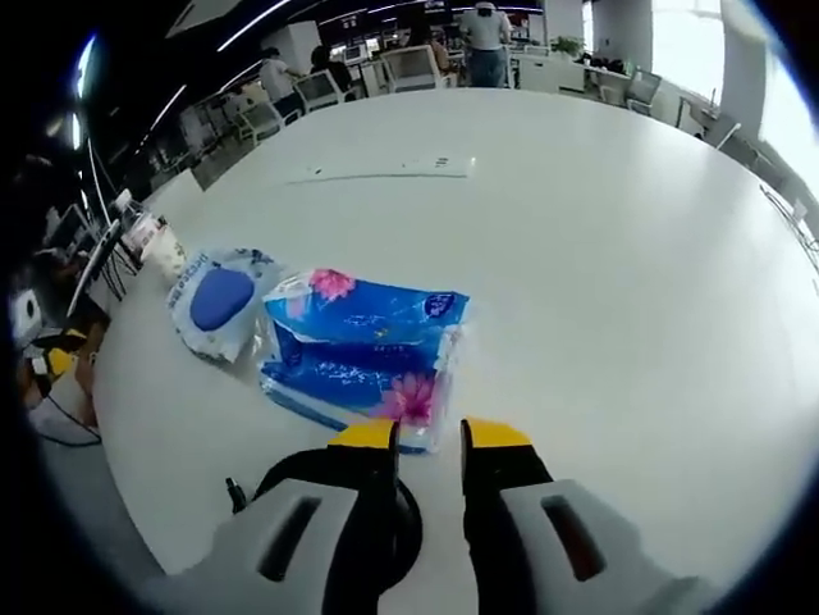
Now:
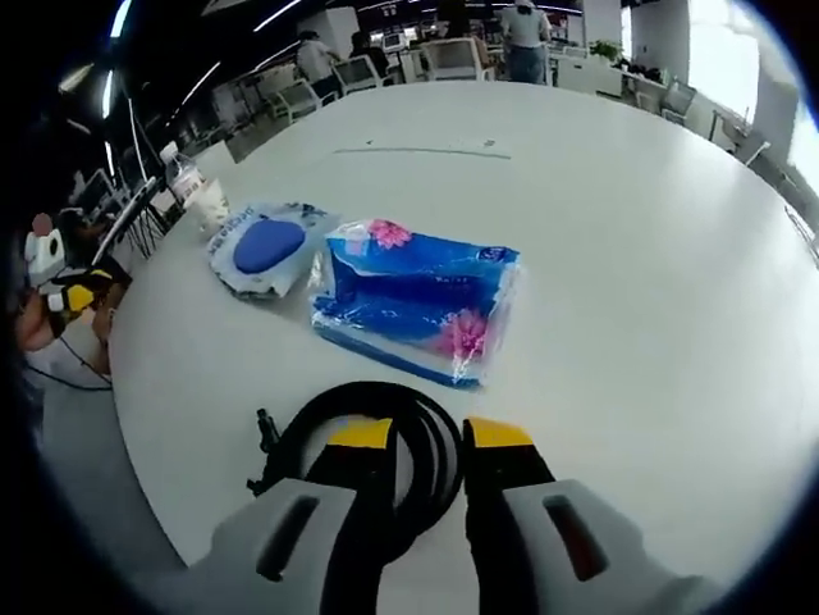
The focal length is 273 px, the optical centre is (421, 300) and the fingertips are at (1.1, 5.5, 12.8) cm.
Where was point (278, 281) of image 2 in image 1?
[227, 344]
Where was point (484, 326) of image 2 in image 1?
[430, 388]
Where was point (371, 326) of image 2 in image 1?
[319, 392]
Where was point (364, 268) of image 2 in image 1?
[304, 332]
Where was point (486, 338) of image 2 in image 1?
[434, 401]
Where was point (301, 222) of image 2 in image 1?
[250, 271]
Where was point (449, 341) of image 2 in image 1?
[395, 409]
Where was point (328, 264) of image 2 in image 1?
[270, 328]
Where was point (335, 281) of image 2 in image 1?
[280, 345]
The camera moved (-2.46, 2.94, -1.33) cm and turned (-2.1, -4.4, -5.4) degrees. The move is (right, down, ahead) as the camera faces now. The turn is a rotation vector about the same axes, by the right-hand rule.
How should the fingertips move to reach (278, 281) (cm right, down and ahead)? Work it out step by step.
Same point in image 1: (227, 344)
Lens distortion: too large to triangulate
Depth ≈ 19.4 cm
Right of the camera ≈ -11.3 cm
Down from the camera ≈ -1.5 cm
From the fingertips = (right, down, depth) - fingertips = (-11.3, -1.5, 19.4) - (1.1, 5.5, 12.8) = (-12.4, -7.0, 6.6) cm
Between the fingers? no
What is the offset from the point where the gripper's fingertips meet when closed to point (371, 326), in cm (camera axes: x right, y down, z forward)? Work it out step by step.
Same point in image 1: (319, 392)
Lens distortion: too large to triangulate
Depth ≈ 17.1 cm
Right of the camera = (x - centre x) * depth / focal length = (371 - 421) * 17.1 / 273 = -3.1 cm
Down from the camera = (y - centre y) * depth / focal length = (326 - 300) * 17.1 / 273 = 1.6 cm
From the fingertips = (right, down, depth) - fingertips = (-3.1, 1.6, 17.1) - (1.1, 5.5, 12.8) = (-4.2, -3.9, 4.3) cm
Between the fingers? no
